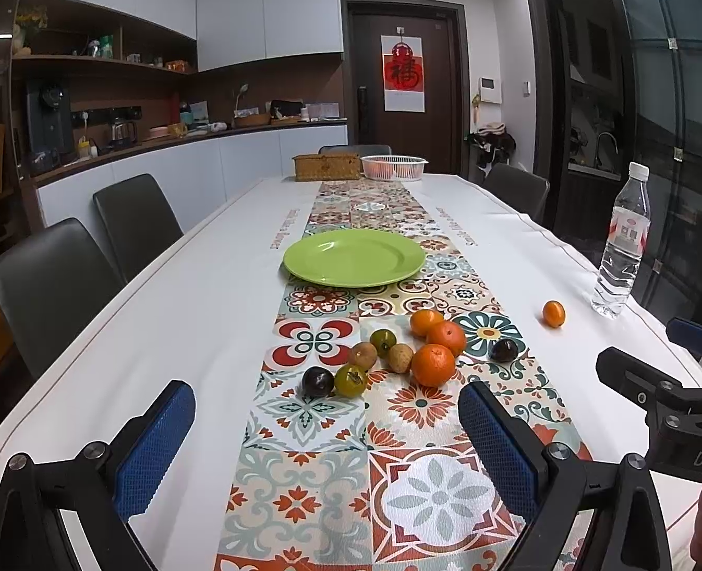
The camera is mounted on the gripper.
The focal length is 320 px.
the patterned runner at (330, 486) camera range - 19.1 cm.
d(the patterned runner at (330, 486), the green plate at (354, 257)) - 37.4 cm.
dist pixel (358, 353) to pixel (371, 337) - 2.9 cm.
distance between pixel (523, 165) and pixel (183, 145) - 216.2 cm.
